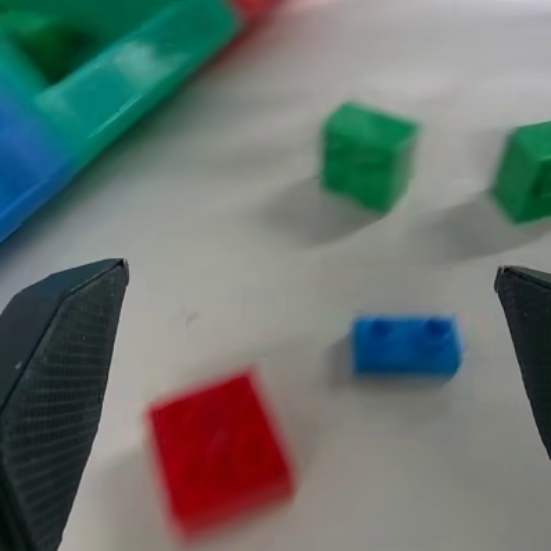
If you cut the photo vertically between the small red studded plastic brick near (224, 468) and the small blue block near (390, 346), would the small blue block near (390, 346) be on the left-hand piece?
no

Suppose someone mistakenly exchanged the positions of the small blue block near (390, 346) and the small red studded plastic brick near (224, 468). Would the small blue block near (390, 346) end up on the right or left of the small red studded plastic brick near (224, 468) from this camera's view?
left

